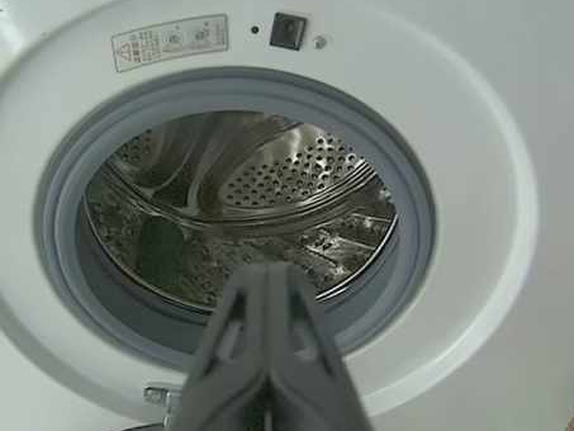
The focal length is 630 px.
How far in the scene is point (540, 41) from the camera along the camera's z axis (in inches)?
16.60

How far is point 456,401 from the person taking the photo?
0.652m

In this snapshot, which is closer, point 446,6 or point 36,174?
point 446,6

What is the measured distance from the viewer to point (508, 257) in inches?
21.73

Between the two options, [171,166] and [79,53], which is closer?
[79,53]

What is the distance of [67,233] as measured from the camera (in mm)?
526

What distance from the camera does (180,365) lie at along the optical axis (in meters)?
0.631

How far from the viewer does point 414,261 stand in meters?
0.553

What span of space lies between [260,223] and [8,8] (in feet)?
2.077

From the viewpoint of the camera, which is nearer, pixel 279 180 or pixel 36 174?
pixel 36 174

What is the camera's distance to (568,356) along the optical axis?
614 millimetres

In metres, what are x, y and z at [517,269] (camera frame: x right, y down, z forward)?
(0.197, 0.047, 0.548)

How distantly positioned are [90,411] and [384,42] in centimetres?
47.4

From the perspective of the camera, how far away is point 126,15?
1.355 feet

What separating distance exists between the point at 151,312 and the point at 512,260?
357 mm

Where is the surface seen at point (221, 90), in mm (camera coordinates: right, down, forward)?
(-49, -89, 452)

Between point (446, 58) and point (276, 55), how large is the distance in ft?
0.384

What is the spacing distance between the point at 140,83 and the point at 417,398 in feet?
1.386

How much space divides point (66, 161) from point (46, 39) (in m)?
0.102

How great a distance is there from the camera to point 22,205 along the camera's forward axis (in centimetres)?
50.3

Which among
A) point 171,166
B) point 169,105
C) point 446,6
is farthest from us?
point 171,166

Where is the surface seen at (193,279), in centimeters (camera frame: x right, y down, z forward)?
(-13.4, 9.0, 87.1)

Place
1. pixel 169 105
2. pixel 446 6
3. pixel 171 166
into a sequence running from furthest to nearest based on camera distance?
pixel 171 166 → pixel 169 105 → pixel 446 6
